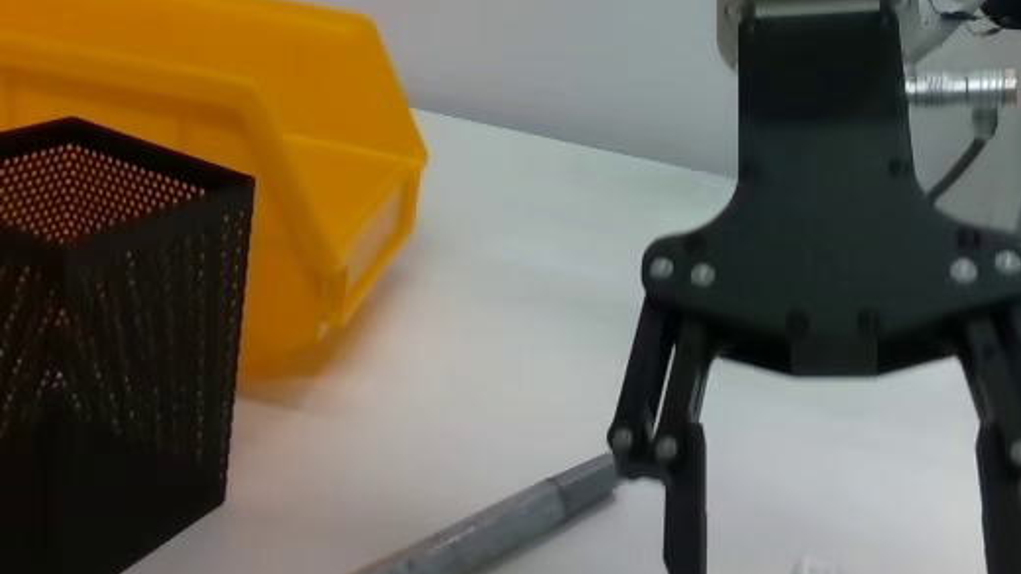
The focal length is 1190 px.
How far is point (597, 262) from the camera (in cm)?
62.3
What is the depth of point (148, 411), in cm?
33.2
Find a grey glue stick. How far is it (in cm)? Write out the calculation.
Position in the image: (482, 537)
Edges: (454, 525), (477, 572)
Apparent size = √((477 − 454)² + (572 − 525)²) = 52 px
True size ≈ 1.6 cm
Depth = focal length × true size ÷ apparent size = 1190 × 1.6 ÷ 52 = 36.6 cm
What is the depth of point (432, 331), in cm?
51.7
